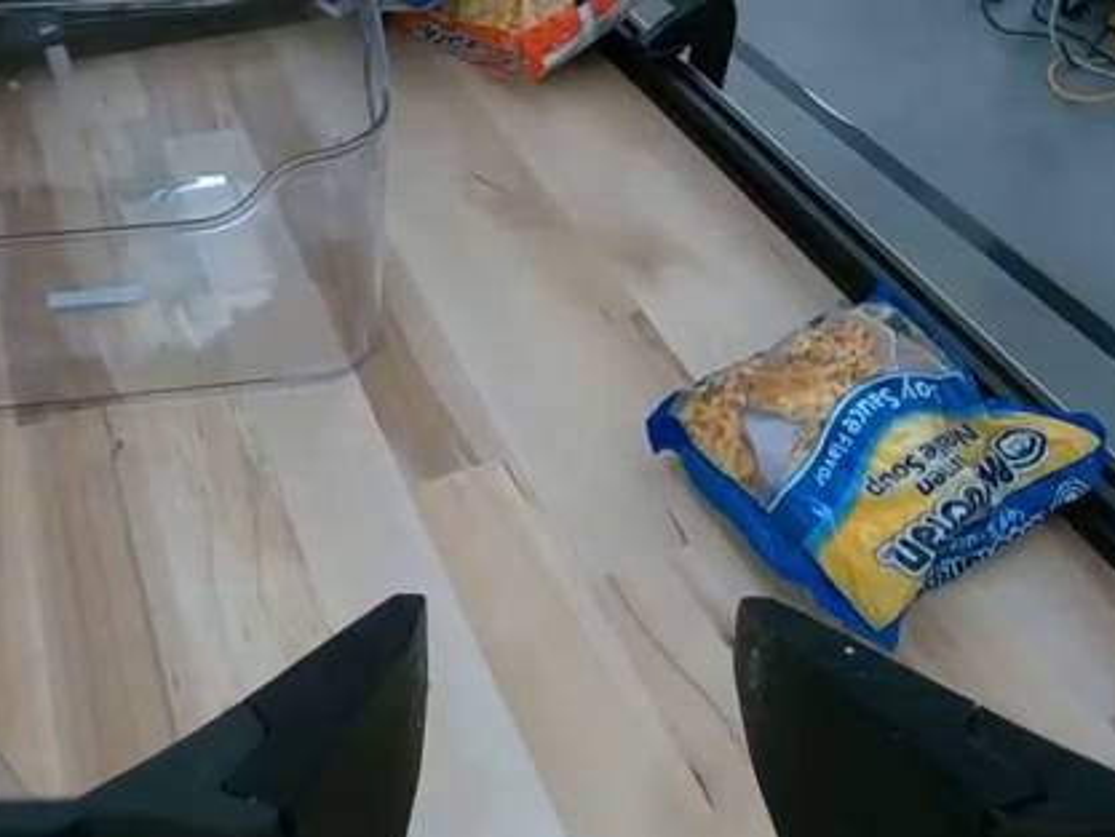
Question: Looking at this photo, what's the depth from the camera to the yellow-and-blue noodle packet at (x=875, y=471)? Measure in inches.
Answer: roughly 12.0 in

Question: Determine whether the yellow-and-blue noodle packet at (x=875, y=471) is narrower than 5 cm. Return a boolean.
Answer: false

